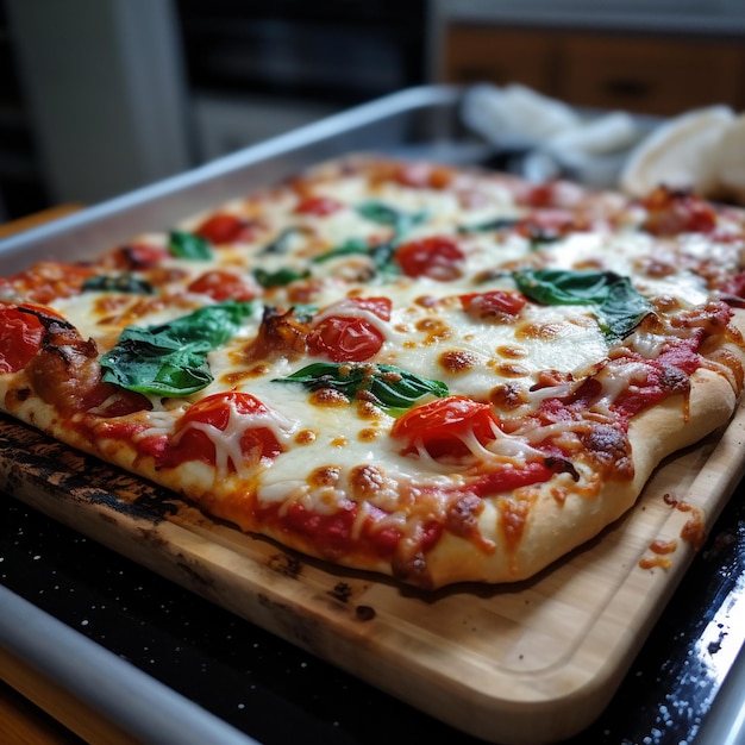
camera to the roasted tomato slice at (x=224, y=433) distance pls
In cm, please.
34.9 cm.
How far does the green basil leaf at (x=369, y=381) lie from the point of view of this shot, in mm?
373 mm.
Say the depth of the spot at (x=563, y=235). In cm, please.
49.6 cm.
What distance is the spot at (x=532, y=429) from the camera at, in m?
0.349 m.
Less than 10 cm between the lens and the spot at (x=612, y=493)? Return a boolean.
False
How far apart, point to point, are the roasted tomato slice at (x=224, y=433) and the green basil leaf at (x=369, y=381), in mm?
48 mm.
